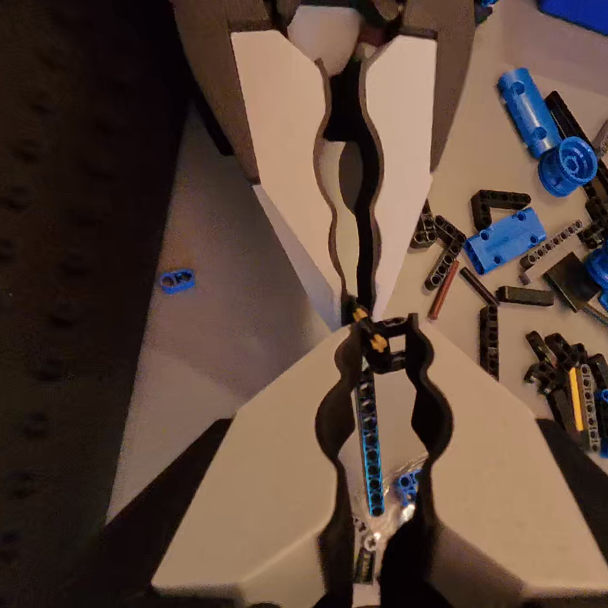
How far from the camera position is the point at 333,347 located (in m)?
0.12

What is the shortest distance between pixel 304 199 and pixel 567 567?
5.20 inches

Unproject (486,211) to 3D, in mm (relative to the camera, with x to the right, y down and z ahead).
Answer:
(111, -54, 269)

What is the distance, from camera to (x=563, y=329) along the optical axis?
266 millimetres

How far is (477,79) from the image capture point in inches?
12.05

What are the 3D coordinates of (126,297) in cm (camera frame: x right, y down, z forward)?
(-7.2, 0.0, 21.2)

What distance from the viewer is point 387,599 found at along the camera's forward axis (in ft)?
0.65

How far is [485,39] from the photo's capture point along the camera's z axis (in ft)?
1.04

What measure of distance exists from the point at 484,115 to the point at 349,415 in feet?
0.88

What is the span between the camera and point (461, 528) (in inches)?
2.49

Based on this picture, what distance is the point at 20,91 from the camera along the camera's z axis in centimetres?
22.3

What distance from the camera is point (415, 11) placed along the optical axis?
153 mm

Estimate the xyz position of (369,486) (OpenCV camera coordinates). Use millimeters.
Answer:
(26, 73, 169)

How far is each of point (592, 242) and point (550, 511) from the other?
0.912 feet

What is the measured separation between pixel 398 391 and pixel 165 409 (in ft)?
0.37

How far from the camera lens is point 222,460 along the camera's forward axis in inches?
3.29
